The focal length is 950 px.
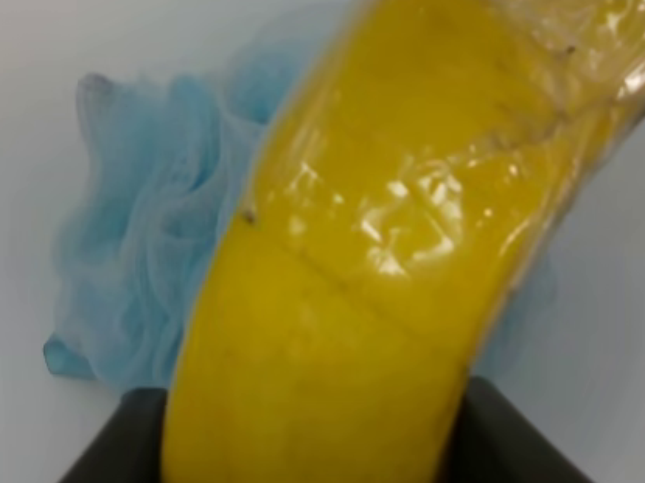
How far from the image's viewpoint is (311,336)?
0.300 feet

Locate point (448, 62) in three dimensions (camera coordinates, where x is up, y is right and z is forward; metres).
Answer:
(0.018, 0.013, 0.096)

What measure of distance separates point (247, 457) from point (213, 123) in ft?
0.465

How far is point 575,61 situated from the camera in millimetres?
98

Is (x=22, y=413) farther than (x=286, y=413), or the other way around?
(x=22, y=413)

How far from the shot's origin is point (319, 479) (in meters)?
0.094

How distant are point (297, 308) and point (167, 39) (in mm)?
256

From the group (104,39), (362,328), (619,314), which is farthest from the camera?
(104,39)

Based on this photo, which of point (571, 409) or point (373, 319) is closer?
point (373, 319)

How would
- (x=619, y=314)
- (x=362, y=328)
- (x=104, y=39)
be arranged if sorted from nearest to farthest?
1. (x=362, y=328)
2. (x=619, y=314)
3. (x=104, y=39)

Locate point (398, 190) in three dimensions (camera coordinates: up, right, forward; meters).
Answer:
(0.005, 0.007, 0.093)

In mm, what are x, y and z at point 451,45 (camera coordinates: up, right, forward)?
(20, 13, 96)

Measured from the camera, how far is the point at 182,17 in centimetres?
32.8

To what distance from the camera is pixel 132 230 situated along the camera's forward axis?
0.224m

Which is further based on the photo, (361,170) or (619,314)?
(619,314)

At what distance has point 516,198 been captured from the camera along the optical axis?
3.79 inches

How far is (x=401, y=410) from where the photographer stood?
0.312 feet

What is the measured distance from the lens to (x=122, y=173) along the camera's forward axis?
9.12 inches

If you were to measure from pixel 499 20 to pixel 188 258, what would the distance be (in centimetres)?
13.2

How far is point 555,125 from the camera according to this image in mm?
98

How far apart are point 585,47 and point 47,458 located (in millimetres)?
311
